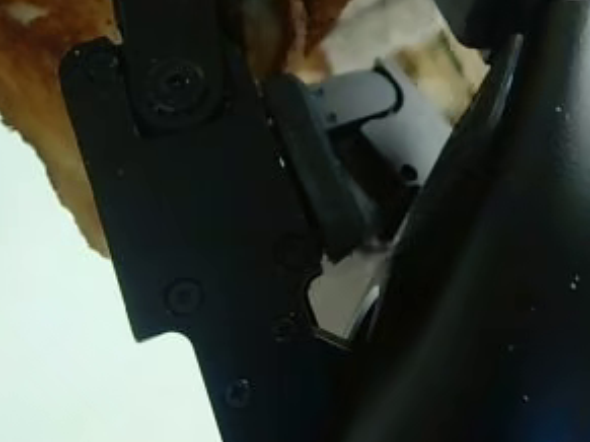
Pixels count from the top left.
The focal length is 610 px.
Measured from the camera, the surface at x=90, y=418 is 41.4 centimeters away.
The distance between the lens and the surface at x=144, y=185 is 7.6 centimeters.
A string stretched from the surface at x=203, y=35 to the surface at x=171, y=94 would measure 0.8 centimeters.
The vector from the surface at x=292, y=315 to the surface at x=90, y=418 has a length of 37.9 centimeters.
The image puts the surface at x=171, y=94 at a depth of 7.6 centimeters.
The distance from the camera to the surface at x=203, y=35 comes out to 7.6 centimeters.
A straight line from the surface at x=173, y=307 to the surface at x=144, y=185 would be 1.5 centimeters long.
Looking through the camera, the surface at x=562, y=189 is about 5.9 centimeters away.
